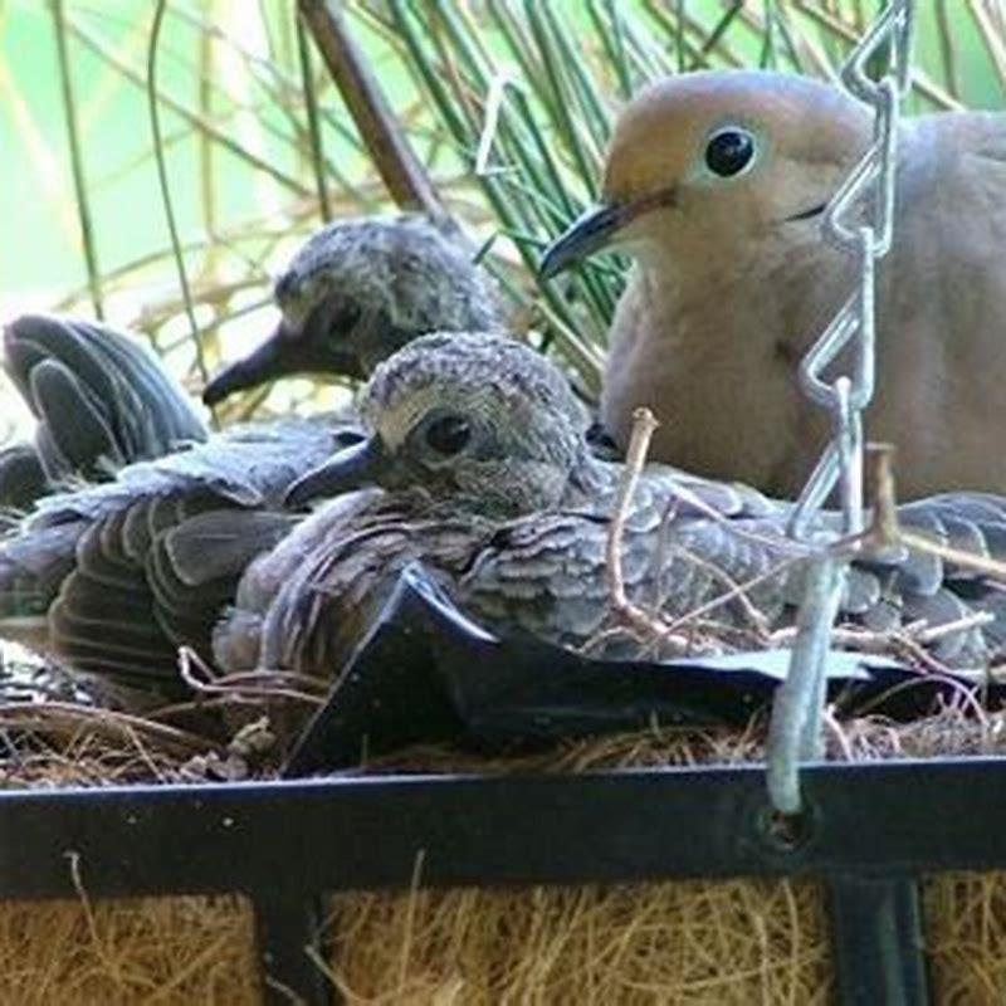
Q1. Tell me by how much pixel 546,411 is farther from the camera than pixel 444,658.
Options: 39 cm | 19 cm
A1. 19 cm

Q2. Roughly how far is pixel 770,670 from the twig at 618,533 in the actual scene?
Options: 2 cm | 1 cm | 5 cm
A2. 5 cm

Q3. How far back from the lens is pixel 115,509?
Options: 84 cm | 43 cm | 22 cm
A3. 84 cm

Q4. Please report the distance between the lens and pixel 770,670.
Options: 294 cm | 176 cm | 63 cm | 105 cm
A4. 63 cm

